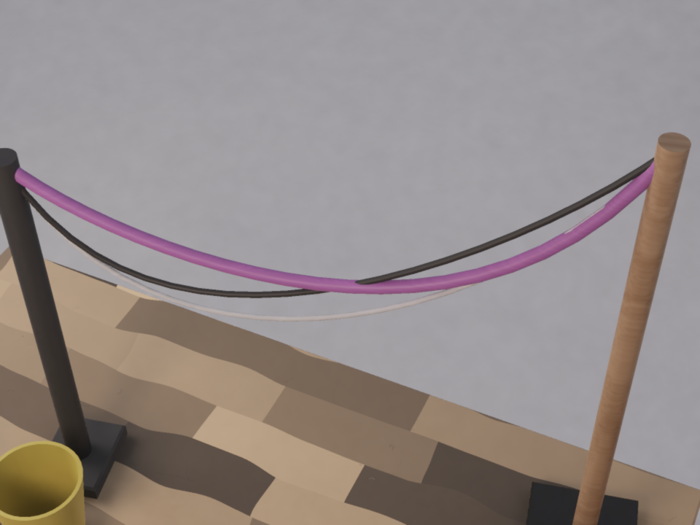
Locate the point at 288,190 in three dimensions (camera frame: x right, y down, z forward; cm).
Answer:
(-13.0, -15.1, 244.1)

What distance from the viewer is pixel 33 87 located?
271.8 centimetres

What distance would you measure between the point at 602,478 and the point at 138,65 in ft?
7.054

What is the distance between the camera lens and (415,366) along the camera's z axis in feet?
6.831

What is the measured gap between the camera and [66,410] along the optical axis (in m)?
0.937

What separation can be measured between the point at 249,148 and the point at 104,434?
5.232ft

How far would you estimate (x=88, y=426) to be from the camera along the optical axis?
100.9cm

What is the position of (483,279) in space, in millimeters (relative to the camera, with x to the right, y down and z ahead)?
(86, 11, 743)

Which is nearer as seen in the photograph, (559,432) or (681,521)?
(681,521)

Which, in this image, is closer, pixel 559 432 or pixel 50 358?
pixel 50 358

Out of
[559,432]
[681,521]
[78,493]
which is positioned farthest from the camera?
[559,432]

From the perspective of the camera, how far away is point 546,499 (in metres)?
0.952

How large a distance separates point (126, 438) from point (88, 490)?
6.8cm

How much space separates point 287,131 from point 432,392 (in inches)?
31.90

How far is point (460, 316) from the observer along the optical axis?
7.123 feet

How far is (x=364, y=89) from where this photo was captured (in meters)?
2.707

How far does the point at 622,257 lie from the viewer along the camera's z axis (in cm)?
228.8

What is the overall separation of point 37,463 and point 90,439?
0.083 meters

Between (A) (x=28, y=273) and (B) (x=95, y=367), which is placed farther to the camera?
(B) (x=95, y=367)

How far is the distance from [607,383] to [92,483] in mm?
441

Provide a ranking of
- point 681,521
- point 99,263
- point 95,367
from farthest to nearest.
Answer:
point 95,367, point 681,521, point 99,263

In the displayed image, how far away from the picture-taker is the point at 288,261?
7.491 feet

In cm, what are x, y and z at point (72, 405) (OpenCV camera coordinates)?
(-22.4, 11.5, 93.7)
